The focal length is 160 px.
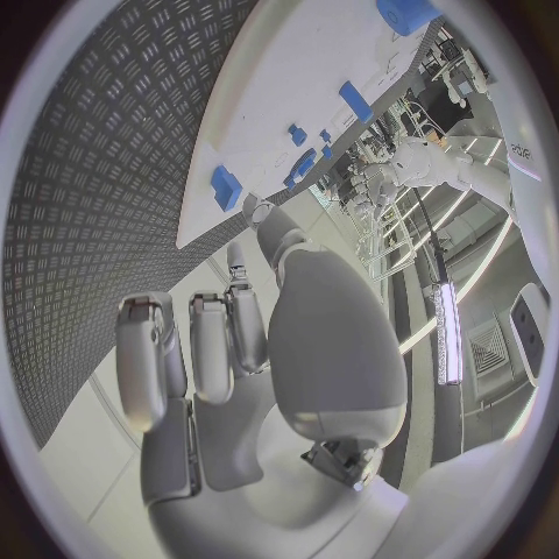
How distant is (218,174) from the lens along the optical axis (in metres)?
0.11

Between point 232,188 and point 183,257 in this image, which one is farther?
point 183,257

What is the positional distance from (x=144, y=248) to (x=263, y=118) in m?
0.13

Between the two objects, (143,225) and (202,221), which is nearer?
(143,225)

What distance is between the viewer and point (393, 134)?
54.9 centimetres

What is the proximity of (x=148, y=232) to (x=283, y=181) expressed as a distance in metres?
0.26

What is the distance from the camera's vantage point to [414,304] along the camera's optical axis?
2.18m

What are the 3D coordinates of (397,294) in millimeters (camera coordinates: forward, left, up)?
(2545, -2432, -229)

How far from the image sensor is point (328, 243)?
1376mm

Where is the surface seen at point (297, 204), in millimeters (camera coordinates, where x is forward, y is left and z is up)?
(1335, -206, 537)

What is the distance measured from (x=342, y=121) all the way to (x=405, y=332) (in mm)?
2978

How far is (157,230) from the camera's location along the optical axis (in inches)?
4.50

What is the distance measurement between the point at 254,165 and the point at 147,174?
0.12 metres

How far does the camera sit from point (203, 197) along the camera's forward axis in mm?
130

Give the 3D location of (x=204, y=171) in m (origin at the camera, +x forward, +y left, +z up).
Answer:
(0.104, 0.054, 0.067)

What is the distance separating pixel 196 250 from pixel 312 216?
1.31m

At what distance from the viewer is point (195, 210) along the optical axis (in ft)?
0.44

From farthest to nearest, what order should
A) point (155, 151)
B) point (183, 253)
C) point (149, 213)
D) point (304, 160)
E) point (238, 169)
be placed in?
1. point (304, 160)
2. point (183, 253)
3. point (238, 169)
4. point (149, 213)
5. point (155, 151)

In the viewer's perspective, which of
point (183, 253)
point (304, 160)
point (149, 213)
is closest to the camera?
point (149, 213)

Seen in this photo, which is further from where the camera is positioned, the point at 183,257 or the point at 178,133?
the point at 183,257

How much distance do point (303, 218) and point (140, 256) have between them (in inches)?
53.85

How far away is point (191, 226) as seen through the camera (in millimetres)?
153

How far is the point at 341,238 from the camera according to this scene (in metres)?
1.38
